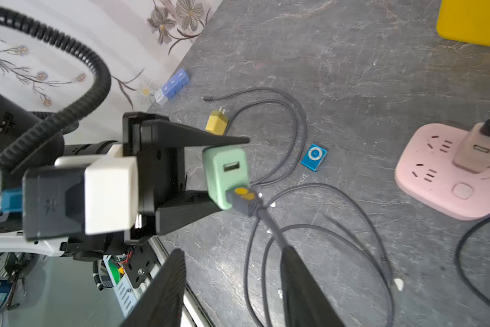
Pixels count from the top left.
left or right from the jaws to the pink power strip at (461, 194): Right
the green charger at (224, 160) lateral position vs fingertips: Left: 0.4 centimetres
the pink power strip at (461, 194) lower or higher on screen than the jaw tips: Higher
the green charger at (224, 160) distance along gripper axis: 7.5 centimetres
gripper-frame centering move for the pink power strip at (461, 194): Right: 27.3 centimetres; down: 9.3 centimetres
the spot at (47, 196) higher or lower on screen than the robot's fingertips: Higher
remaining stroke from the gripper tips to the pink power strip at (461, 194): 15.0 centimetres
